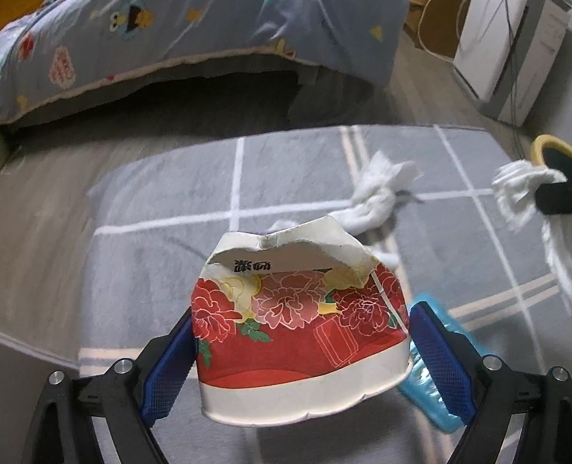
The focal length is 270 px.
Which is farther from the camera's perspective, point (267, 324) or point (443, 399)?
point (267, 324)

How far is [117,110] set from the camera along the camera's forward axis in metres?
0.796

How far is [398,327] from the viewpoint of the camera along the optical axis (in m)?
0.102

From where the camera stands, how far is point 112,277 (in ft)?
0.669

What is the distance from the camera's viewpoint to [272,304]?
9.9 cm

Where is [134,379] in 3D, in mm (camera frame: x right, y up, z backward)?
(-48, -45, -65)

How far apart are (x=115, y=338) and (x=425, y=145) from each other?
14.60 inches

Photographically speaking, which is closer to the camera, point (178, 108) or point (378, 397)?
point (378, 397)

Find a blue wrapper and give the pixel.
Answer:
(424, 380)

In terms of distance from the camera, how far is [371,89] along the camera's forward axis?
63.1cm

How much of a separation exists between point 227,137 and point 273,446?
25.63 inches

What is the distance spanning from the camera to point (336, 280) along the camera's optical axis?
3.99 inches

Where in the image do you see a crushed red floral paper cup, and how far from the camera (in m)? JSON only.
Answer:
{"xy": [299, 326], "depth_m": 0.098}

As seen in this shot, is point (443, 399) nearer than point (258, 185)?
Yes

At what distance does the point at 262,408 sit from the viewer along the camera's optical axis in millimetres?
88

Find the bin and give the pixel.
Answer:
(543,143)

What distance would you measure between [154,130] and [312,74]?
18.63 inches

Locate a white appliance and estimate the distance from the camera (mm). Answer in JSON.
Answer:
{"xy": [500, 44], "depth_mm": 523}

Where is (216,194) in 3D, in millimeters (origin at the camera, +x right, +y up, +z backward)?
(-65, 35, -250)

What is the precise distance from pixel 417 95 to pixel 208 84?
0.725m

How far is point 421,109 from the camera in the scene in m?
0.726

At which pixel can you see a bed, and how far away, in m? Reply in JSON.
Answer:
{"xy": [202, 26], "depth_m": 0.457}
